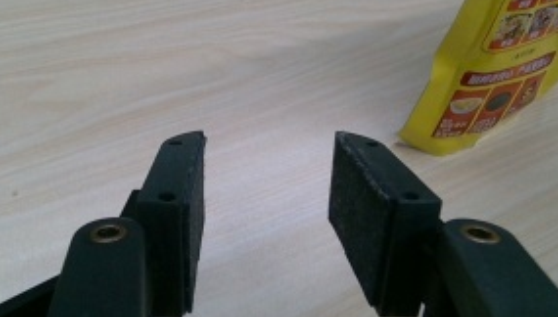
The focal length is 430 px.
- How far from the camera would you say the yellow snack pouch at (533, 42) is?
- 7.0 inches
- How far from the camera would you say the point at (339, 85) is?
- 9.3 inches
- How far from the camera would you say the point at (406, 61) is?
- 10.2 inches
